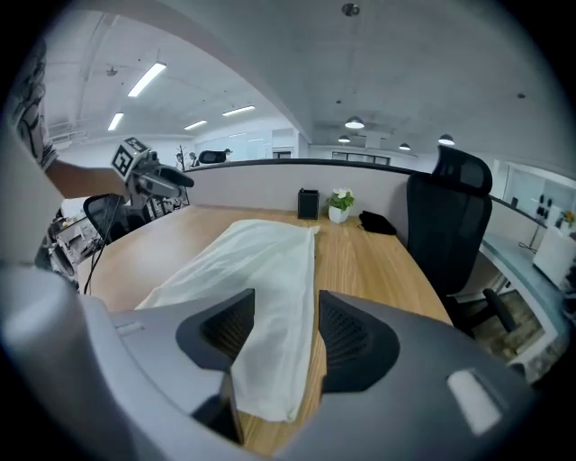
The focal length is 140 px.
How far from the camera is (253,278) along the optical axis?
0.28 m

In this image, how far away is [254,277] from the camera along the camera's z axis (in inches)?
11.21

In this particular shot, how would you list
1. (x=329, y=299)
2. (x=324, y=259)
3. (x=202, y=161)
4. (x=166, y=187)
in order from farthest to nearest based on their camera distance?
(x=202, y=161), (x=324, y=259), (x=166, y=187), (x=329, y=299)

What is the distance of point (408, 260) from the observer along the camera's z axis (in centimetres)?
32.2

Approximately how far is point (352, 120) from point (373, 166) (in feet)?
12.20

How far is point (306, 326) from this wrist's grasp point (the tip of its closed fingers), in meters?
0.14

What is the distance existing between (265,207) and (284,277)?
51.8cm

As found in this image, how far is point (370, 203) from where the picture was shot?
591 mm

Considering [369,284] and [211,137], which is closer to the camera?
[369,284]

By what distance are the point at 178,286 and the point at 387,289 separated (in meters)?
0.47

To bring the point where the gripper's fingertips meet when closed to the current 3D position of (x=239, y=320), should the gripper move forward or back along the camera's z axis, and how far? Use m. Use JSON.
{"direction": "back", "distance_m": 0.034}

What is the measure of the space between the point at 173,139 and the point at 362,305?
6.89 meters

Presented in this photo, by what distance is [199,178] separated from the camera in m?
0.78

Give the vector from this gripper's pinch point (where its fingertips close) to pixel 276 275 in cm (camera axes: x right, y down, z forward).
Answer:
(-1.9, 6.1, 18.5)

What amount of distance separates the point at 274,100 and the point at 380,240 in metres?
2.78

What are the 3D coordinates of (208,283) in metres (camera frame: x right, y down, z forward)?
(-0.177, 0.129, 0.262)

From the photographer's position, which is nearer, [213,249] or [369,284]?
[369,284]

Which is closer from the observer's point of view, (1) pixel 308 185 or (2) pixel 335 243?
(2) pixel 335 243

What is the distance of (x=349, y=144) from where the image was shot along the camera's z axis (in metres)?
5.51

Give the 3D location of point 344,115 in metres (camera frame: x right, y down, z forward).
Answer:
(2.017, -3.953, 3.946)

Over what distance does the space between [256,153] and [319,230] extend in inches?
216.77

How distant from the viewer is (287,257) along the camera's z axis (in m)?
0.35

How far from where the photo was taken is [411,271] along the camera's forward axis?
0.928 ft

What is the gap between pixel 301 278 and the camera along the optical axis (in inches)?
11.14

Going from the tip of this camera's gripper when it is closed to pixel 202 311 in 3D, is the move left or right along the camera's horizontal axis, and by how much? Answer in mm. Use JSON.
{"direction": "left", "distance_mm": 35}

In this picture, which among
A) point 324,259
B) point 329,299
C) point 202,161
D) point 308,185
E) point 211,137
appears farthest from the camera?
point 211,137

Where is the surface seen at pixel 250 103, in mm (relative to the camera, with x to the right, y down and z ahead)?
(-1282, -4125, 3609)
